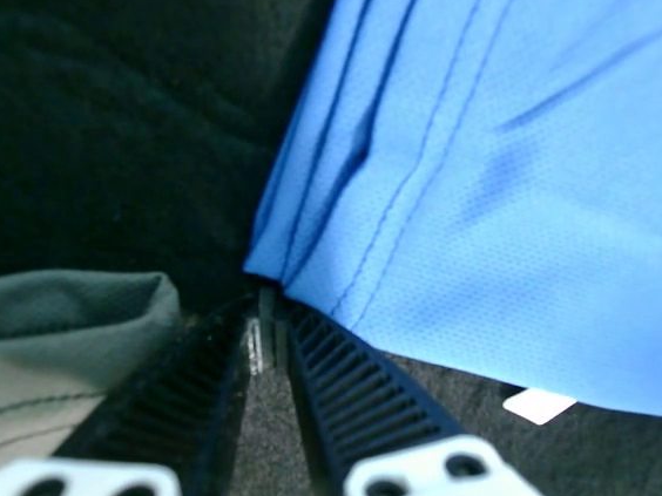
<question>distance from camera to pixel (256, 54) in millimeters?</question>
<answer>128 mm.</answer>
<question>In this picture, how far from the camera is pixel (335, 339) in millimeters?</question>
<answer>110 mm.</answer>
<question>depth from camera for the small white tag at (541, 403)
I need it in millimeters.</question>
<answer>175 mm.</answer>
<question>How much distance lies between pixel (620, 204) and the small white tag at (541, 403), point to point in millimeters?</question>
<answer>70 mm.</answer>
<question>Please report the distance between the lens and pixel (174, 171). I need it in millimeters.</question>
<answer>134 mm.</answer>
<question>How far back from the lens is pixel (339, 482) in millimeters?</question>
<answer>78 mm.</answer>
